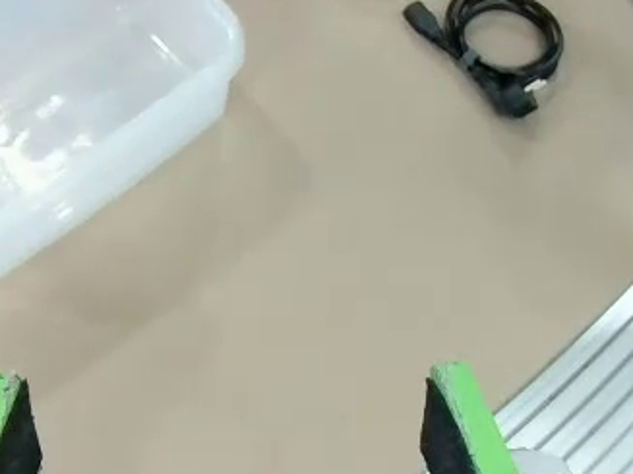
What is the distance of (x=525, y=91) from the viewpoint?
0.63 metres

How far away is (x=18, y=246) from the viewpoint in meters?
0.52

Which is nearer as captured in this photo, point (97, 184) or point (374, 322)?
point (97, 184)

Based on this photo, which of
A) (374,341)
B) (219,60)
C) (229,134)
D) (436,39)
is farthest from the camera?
(436,39)

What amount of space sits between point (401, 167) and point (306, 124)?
96 millimetres

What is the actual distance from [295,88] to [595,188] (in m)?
0.30

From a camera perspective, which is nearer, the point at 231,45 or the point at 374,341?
the point at 231,45

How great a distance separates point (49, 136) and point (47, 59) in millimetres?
83

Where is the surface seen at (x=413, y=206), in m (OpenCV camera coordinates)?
(0.086, -0.027, 0.621)

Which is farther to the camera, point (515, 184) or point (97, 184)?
point (515, 184)

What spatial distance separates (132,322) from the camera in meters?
0.56

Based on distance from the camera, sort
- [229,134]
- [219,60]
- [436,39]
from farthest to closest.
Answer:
[436,39] > [229,134] > [219,60]

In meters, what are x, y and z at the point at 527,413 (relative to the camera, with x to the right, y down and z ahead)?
(0.223, 0.184, 0.702)

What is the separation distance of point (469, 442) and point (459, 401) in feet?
0.04

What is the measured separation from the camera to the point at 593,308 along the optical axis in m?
0.60

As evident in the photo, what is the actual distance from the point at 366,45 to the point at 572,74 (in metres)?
0.22

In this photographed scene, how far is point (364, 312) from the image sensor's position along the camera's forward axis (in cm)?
58.3

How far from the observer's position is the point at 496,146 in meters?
0.65

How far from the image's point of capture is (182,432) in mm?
536

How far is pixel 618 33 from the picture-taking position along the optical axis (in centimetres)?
71.6

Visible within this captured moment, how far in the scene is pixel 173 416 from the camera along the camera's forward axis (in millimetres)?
539

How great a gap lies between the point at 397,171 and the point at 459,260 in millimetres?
98

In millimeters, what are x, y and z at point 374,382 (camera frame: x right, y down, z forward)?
(48, 118, 563)
